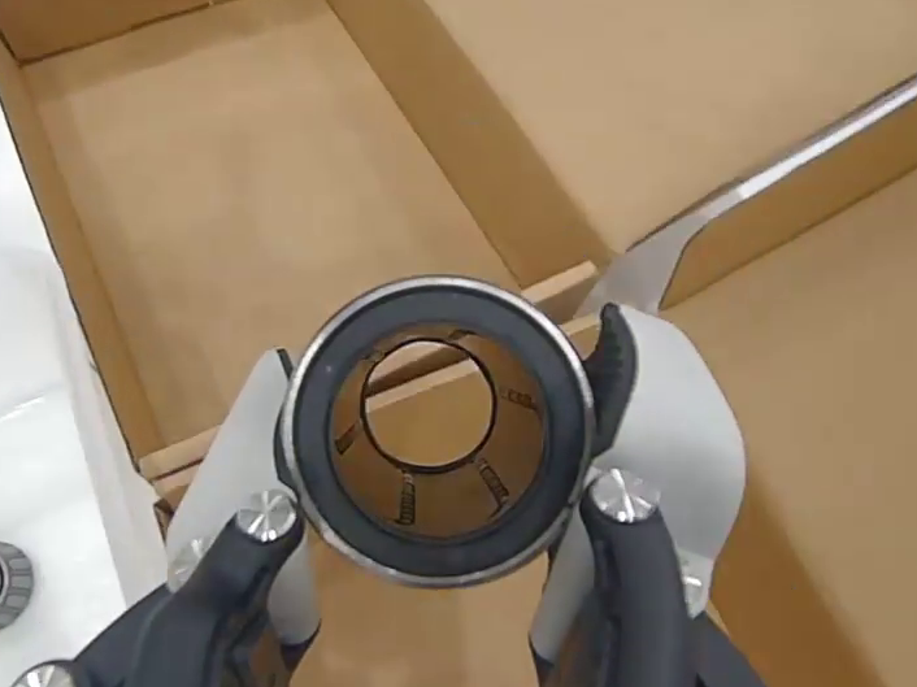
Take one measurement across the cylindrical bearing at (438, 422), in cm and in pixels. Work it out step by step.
Physical size ~ 4.9 cm
Edges: (393, 579), (480, 283)
Size in pixels = sqrt((480 - 393)**2 + (579 - 283)**2) = 309 px
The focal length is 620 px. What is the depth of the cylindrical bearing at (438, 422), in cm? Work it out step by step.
Distance = focal length * physical size / size in pixels = 620 * 4.9 / 309 = 9.8 cm
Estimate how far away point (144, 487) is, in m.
0.215
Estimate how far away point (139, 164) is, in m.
0.350
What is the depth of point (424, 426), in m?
0.251
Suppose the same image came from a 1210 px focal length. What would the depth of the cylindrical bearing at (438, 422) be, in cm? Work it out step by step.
Distance = focal length * physical size / size in pixels = 1210 * 4.9 / 309 = 19.2 cm
